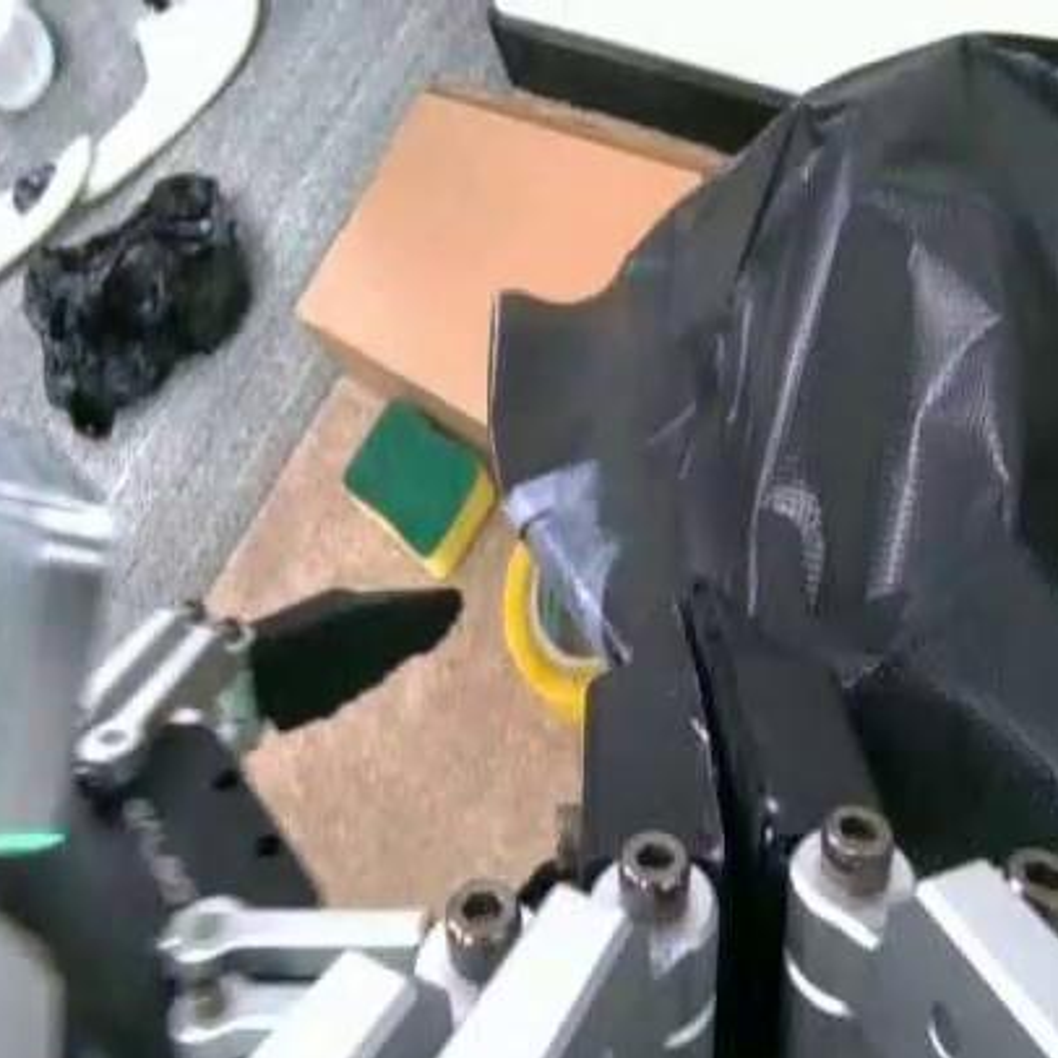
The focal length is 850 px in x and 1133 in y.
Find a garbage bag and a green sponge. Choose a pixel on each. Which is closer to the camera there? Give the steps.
Garbage bag: at (152, 293), depth ≈ 76.4 cm
Green sponge: at (423, 483), depth ≈ 60.8 cm
Depths: 60.8 < 76.4
Answer: green sponge
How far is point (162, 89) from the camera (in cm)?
95.5
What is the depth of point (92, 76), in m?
1.058
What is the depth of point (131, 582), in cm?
73.3
